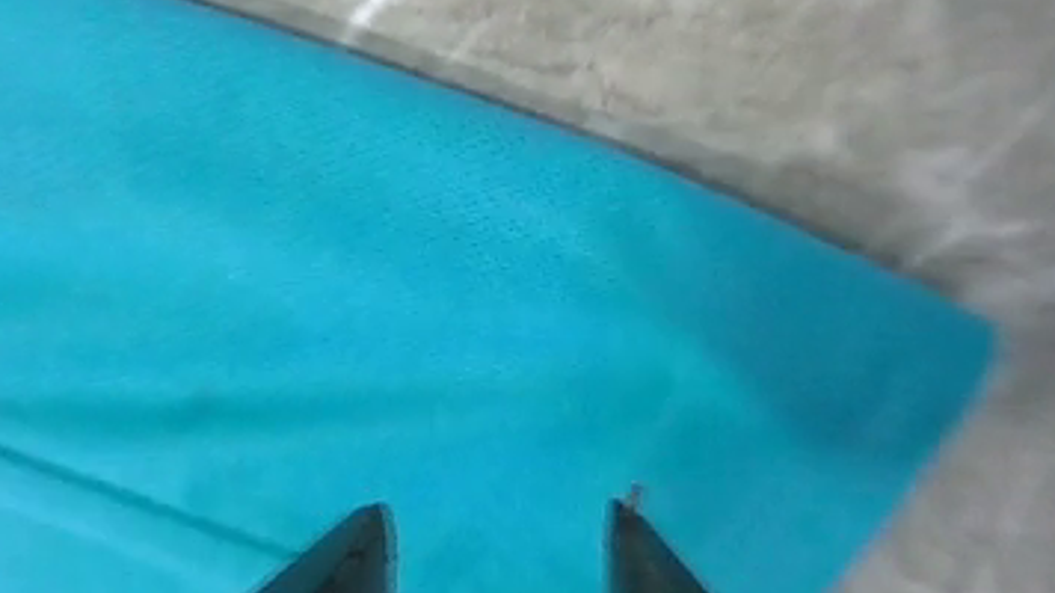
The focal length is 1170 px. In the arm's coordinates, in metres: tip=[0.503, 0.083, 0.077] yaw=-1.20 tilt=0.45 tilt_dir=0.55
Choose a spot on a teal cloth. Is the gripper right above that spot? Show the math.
Teal cloth: pixel (16, 286)
Spot straight below the gripper: (540, 344)
Gap right in the image: about -0.094 m
Gap up in the image: about 0.010 m
Image right, in the arm's axes = (cos(yaw), sin(yaw)) = (cos(-1.20), sin(-1.20)) = (0.362, -0.932)
Image up, in the arm's axes = (-sin(yaw), cos(yaw)) = (0.932, 0.362)
Move = gap right * image right + gap up * image up = -0.094 * (0.362, -0.932) + 0.010 * (0.932, 0.362) = (-0.025, 0.091) m
Target = tip + move = (0.503, 0.083) + (-0.025, 0.091) = (0.478, 0.174) m
Distance to move = sqrt((-0.025)^2 + 0.091^2) = 0.094 m
Lined up (within 0.02 m)? 0.094 >= 0.02, so no
